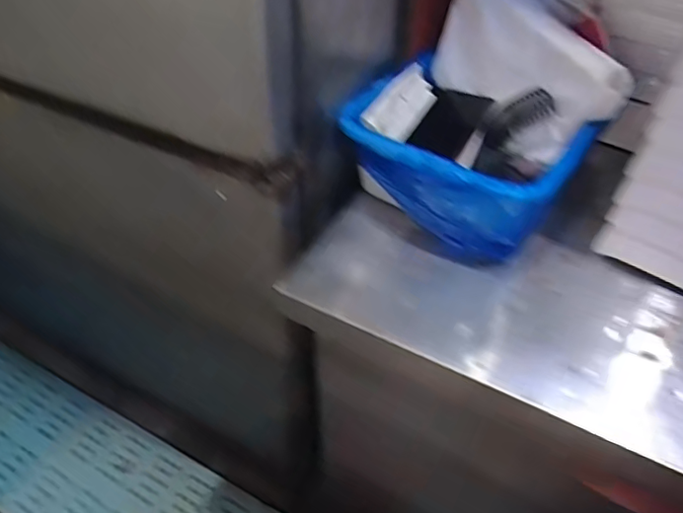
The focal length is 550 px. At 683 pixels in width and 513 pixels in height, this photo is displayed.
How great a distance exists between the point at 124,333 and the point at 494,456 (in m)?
0.696

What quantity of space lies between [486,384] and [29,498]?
1103 mm

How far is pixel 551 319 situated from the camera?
573 mm

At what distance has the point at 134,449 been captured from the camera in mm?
1262

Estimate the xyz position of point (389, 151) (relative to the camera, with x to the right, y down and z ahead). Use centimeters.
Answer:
(5.3, -11.6, 61.1)

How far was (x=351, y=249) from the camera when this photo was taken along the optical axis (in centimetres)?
65.4

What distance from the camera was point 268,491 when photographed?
120.6 cm

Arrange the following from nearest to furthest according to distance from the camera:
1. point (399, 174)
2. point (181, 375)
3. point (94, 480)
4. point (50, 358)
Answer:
1. point (399, 174)
2. point (181, 375)
3. point (94, 480)
4. point (50, 358)

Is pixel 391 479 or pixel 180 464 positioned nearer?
pixel 391 479

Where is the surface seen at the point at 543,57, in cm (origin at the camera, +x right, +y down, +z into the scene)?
(23.2, -22.8, 63.4)

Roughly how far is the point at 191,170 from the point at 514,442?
480 mm

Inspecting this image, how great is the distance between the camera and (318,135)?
63.2 cm

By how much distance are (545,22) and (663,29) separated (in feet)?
0.603

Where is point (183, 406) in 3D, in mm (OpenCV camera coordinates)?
(-323, 306, 1124)

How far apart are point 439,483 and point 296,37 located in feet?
1.912

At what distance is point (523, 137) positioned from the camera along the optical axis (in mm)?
645

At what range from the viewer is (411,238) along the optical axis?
2.149 feet

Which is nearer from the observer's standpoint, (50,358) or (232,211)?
(232,211)

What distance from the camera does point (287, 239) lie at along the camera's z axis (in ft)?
2.127

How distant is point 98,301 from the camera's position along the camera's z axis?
3.230 ft

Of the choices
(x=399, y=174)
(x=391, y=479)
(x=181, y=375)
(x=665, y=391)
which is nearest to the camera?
(x=665, y=391)

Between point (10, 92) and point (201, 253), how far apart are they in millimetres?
358

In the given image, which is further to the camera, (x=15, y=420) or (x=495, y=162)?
(x=15, y=420)
